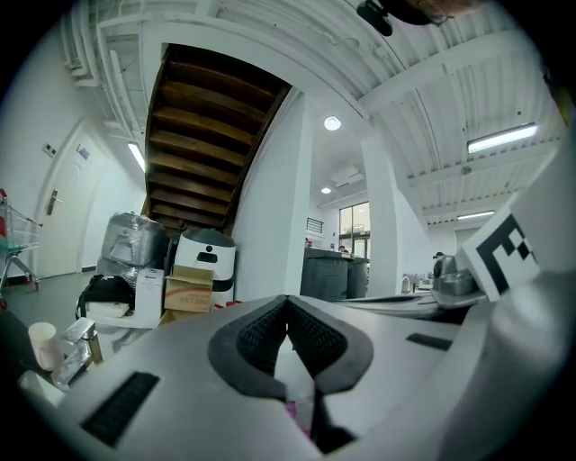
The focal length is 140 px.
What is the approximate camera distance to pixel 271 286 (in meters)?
0.690

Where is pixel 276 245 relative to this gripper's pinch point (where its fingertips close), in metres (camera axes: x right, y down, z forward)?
(-0.067, 0.035, 0.623)

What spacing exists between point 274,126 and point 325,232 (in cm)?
569.8

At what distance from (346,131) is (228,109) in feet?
13.446

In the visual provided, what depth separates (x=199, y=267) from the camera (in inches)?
37.37

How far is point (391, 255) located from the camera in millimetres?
913

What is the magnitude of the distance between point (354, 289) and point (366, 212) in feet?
19.480

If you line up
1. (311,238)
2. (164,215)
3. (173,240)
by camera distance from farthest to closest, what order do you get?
1. (311,238)
2. (164,215)
3. (173,240)

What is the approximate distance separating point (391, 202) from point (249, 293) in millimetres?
1375

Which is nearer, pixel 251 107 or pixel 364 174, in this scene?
pixel 251 107

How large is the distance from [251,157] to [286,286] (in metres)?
1.468

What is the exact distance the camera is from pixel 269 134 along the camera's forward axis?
155.6cm

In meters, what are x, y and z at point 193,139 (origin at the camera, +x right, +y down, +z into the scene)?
(-1.050, -1.013, 1.181)

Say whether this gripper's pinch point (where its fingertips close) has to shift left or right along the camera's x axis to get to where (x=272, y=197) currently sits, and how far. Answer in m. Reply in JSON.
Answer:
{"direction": "left", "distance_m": 0.117}

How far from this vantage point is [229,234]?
2186mm

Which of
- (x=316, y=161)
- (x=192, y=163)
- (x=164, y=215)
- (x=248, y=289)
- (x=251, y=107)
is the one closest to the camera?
(x=248, y=289)

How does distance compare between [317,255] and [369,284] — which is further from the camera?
[369,284]

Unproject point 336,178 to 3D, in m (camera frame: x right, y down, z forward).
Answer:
(2.282, -2.373, 5.971)

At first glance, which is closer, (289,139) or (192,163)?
(289,139)

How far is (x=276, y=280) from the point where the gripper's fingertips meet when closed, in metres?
0.587

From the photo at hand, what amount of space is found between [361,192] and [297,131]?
659.0 centimetres

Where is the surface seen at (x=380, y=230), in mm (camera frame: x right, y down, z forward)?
(799, 8, 1040)

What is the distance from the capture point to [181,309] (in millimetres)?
672

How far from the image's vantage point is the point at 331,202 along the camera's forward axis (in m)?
6.760

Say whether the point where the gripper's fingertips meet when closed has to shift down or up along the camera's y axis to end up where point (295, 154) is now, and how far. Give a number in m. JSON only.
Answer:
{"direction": "up", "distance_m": 0.519}

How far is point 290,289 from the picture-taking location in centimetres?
60.1

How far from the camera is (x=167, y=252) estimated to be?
4.756ft
